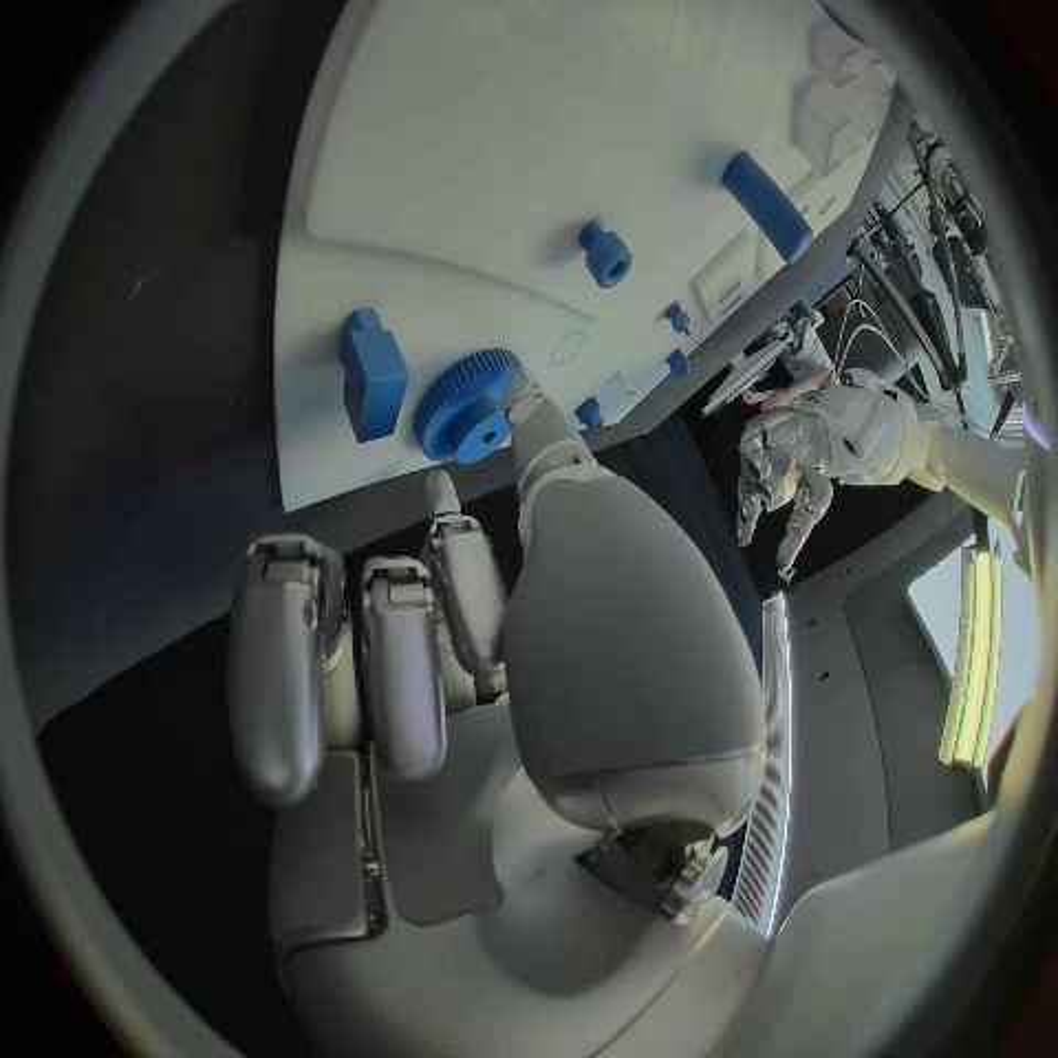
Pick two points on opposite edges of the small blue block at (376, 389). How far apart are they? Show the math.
Physical size ≈ 3.1 cm
Edges: (372, 308), (379, 436)
Apparent size = sqrt((379 - 372)^2 + (436 - 308)^2) = 128 px
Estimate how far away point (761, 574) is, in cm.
200.4
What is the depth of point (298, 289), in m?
0.053
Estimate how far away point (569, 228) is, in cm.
7.6
